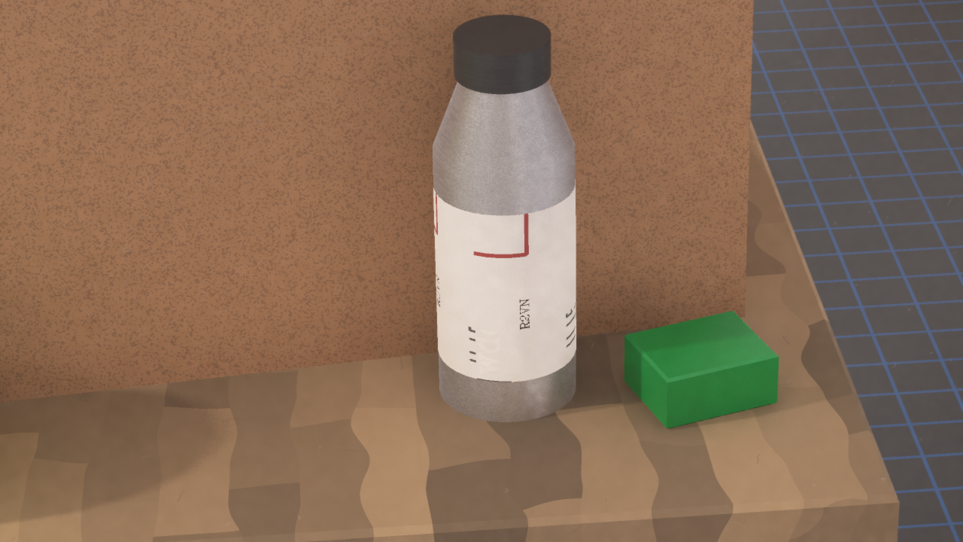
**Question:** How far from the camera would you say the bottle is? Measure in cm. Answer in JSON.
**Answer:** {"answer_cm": 91.2}

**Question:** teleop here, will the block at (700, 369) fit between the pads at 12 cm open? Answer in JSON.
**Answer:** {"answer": true}

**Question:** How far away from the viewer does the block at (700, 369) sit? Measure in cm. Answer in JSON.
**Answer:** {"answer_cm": 93.6}

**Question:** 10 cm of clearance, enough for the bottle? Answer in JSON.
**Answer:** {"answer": true}

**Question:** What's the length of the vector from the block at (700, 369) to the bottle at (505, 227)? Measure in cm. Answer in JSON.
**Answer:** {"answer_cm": 8.0}

